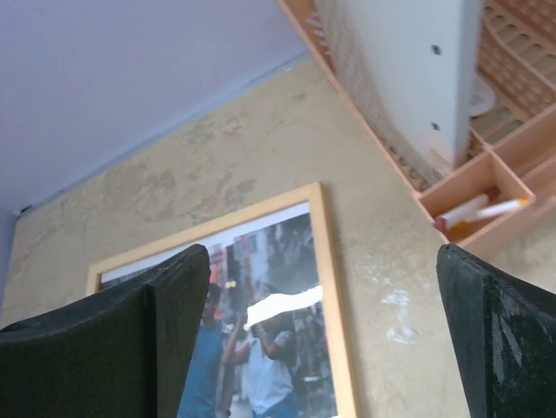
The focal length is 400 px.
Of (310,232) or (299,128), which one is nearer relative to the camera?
(310,232)

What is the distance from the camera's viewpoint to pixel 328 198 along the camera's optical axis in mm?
536

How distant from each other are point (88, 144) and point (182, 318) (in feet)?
2.56

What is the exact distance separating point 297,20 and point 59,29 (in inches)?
15.02

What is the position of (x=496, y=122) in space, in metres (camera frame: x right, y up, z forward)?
(0.258, 0.102, 0.443)

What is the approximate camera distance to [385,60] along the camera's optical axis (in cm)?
37.6

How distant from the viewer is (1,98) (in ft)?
2.33

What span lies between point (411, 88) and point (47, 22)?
1.736 feet

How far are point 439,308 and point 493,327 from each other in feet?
1.14

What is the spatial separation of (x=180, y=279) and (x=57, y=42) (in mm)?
642

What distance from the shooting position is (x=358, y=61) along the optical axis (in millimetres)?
431

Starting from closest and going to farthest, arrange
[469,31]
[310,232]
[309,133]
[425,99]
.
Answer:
[469,31] → [425,99] → [310,232] → [309,133]

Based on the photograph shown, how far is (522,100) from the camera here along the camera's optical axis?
417mm

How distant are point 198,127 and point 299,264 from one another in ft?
1.14

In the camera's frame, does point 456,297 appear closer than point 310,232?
Yes

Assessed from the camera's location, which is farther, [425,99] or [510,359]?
[425,99]

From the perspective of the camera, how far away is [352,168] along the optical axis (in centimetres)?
53.3

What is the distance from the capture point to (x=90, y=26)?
610 mm

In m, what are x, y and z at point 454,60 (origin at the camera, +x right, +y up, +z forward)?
(0.128, 0.108, 0.276)

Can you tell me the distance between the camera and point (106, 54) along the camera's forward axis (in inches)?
25.72

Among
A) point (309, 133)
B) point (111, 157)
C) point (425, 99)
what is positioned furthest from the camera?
point (111, 157)

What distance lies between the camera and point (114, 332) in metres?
0.09

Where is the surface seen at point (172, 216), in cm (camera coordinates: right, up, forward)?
(-17.2, -1.3, 68.5)
